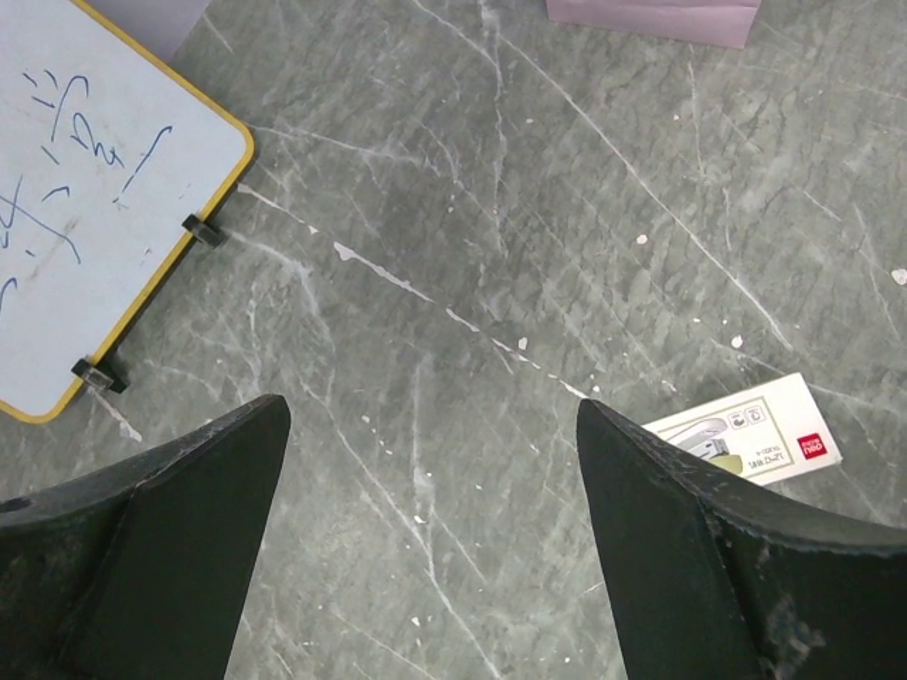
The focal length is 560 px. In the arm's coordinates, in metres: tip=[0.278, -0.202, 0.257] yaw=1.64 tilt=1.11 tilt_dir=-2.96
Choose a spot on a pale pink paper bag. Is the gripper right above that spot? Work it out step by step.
Pale pink paper bag: pixel (713, 21)
Where the gripper would land: (537, 451)
Gap right in the image ~ 0.136 m
Gap up in the image ~ 0.298 m
Image right, in the arm's axes = (cos(yaw), sin(yaw)) = (cos(1.64), sin(1.64)) = (-0.069, 0.998)
Image up, in the arm's axes = (-sin(yaw), cos(yaw)) = (-0.998, -0.069)
Move = gap right * image right + gap up * image up = 0.136 * (-0.069, 0.998) + 0.298 * (-0.998, -0.069) = (-0.307, 0.115) m
Goal = tip + move = (0.278, -0.202) + (-0.307, 0.115) = (-0.029, -0.087) m
Distance to move = sqrt((-0.307)**2 + 0.115**2) = 0.328 m
Lined up (within 0.02 m)? 0.328 >= 0.02, so no
